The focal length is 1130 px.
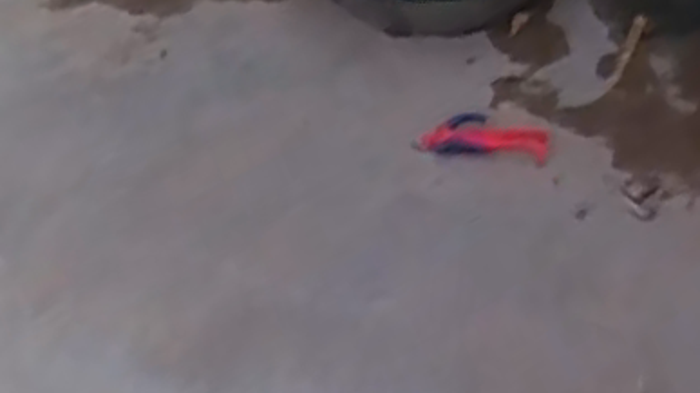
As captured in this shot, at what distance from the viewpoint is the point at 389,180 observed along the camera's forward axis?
192.2 cm

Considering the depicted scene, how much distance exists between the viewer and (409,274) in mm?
1785

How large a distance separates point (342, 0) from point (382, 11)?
0.09 m

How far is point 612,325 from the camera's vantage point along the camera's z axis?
164.1 cm

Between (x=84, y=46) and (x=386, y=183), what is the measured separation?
71.6cm

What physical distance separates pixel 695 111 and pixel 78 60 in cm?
116.5

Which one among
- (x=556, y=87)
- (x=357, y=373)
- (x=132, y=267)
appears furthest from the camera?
(x=556, y=87)

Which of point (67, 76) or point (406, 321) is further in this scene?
point (67, 76)

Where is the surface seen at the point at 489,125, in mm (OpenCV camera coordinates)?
(248, -125, 1996)

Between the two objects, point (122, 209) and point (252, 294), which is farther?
point (122, 209)

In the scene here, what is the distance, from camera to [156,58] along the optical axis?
7.134ft

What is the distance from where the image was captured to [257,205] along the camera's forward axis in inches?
74.27

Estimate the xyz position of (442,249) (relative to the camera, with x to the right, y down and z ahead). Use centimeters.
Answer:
(15.0, 8.5, 182.4)

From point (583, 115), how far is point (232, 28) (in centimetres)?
69.4

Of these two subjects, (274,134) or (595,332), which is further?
(274,134)

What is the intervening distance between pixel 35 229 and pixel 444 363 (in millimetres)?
761

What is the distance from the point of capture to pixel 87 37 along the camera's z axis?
2.27m

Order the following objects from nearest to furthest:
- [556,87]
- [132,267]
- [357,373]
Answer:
[357,373] → [132,267] → [556,87]

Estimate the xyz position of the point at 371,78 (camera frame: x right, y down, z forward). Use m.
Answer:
(0.041, -0.215, 2.087)

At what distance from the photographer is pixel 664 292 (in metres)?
1.68

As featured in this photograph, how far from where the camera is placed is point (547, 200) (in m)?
1.88

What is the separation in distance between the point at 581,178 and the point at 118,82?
2.882 feet

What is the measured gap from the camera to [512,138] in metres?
1.96
